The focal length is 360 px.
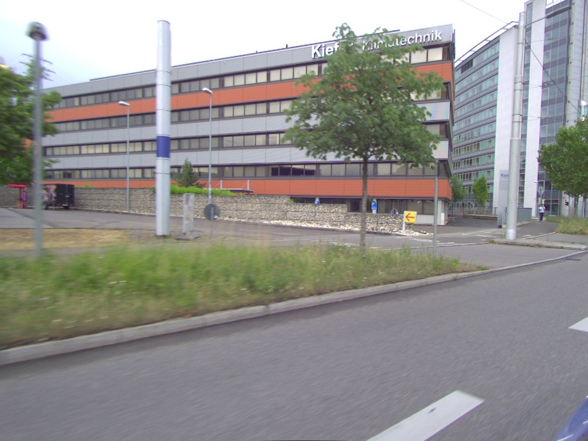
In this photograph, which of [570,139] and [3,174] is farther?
[3,174]

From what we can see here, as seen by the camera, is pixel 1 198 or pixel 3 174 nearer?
pixel 1 198

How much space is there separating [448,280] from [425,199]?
111 ft

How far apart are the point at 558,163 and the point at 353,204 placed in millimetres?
21722

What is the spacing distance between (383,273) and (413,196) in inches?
1334

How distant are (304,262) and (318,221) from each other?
15377 mm

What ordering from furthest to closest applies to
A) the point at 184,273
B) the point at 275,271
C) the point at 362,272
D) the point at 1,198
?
1. the point at 1,198
2. the point at 362,272
3. the point at 275,271
4. the point at 184,273

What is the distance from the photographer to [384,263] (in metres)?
8.79

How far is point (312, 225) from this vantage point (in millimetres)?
21444

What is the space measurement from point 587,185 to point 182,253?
118 ft

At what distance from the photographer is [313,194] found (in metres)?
44.7

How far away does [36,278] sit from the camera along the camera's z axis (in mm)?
5410

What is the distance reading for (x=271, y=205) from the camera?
2458 centimetres

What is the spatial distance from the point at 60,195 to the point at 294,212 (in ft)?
66.3

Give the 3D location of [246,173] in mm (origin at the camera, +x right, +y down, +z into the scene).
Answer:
(-6389, -6107, 49382)

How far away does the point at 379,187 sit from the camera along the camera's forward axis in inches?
1625

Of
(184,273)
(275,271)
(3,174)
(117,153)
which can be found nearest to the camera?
(184,273)

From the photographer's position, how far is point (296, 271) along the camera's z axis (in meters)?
6.99

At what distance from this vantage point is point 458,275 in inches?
352

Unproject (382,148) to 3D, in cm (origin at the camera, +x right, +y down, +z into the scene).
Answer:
(211, -166, 862)

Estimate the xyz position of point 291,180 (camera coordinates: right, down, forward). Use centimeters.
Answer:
(-25, -486, 4588)

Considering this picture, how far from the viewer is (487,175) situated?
77181 millimetres
